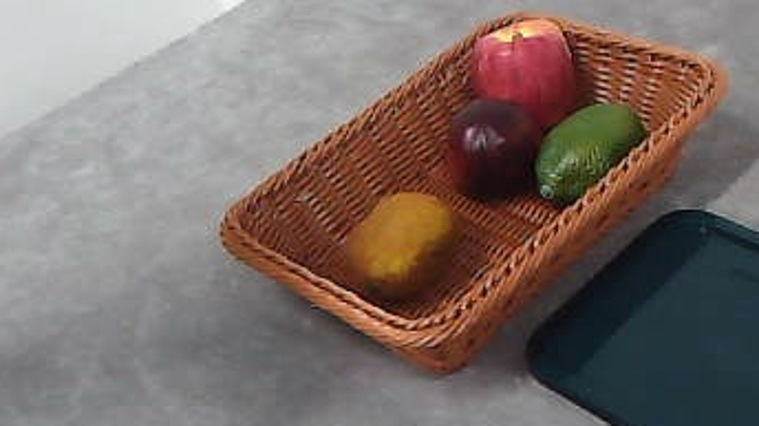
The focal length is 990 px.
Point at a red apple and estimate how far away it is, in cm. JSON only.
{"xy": [524, 69], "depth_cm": 63.9}
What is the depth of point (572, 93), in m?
0.659
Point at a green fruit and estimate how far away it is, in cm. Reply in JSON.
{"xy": [585, 146], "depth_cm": 58.9}
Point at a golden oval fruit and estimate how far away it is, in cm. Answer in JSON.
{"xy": [402, 239], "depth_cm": 55.6}
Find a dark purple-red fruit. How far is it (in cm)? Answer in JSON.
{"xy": [495, 142], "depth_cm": 60.6}
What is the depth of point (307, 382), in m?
0.572
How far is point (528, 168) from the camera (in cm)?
62.0
